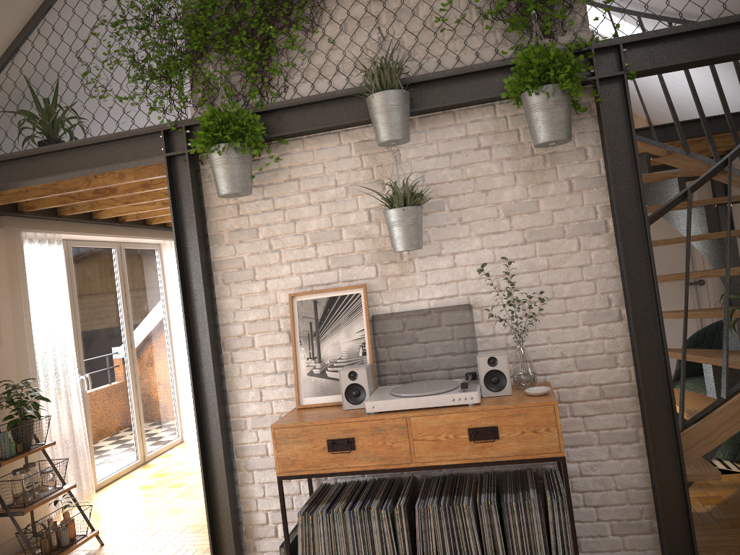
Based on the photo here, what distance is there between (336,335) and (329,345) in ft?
0.20

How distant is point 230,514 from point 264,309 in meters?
1.07

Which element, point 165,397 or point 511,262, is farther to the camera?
point 165,397

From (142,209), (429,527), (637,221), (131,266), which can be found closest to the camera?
(429,527)

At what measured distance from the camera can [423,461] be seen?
2.76 meters

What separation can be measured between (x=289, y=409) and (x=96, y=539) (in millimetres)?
2206

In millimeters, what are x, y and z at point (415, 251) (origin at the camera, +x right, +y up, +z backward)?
(232, -8, -3238)

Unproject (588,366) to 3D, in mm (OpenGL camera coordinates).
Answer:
(1047, -554, -3066)

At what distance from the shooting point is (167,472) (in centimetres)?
601

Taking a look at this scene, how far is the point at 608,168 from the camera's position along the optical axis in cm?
299

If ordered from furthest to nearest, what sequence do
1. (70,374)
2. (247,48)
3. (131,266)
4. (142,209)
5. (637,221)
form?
1. (131,266)
2. (142,209)
3. (70,374)
4. (247,48)
5. (637,221)

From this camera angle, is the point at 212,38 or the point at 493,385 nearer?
the point at 493,385

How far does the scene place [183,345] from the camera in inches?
273

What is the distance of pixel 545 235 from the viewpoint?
3.11m

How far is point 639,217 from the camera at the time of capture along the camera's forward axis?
2.99 metres

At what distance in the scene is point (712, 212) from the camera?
426cm

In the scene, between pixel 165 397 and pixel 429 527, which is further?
pixel 165 397

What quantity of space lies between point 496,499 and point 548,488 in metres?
0.24

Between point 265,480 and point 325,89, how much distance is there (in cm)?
208

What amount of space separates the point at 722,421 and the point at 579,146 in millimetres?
1479

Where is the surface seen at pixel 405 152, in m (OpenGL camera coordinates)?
(0.18, 0.50, -3.26)

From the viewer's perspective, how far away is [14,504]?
159 inches

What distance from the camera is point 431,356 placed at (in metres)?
3.19
